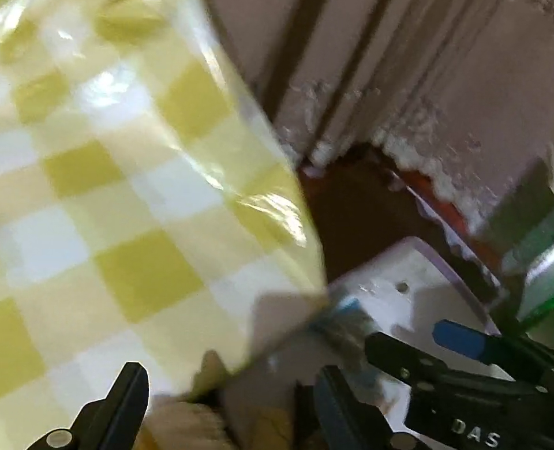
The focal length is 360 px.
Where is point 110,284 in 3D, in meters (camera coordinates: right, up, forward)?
(-0.102, -0.035, 0.199)

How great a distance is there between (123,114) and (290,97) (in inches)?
30.20

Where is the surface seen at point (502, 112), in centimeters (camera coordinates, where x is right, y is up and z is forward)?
(91.1, 48.1, 117.6)

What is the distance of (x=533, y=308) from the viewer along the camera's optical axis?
1214 mm

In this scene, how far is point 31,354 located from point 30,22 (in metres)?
0.352

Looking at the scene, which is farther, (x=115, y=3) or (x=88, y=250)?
(x=115, y=3)

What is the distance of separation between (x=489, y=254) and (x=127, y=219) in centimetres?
171.6

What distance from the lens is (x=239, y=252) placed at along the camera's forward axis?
252 mm

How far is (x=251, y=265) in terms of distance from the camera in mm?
250

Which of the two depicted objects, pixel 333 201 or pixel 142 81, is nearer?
pixel 142 81

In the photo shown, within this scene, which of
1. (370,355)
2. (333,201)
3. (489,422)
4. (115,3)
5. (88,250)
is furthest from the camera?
(333,201)

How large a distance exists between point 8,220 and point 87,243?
0.214ft

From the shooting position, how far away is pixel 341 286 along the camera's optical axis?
0.306 metres

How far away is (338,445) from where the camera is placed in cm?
7.9

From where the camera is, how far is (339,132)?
120.8cm

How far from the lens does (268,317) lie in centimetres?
22.8

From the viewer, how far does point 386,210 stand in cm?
157.4

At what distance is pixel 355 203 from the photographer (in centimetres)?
152.0

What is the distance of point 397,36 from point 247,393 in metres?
1.094

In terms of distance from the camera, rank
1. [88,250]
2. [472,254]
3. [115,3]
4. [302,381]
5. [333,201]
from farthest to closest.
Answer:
[472,254] → [333,201] → [302,381] → [115,3] → [88,250]

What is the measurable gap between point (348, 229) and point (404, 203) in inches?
18.23

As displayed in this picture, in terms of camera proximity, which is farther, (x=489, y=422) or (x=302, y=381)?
(x=302, y=381)

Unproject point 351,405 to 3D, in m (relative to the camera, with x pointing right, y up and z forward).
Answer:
(0.021, -0.047, 0.086)
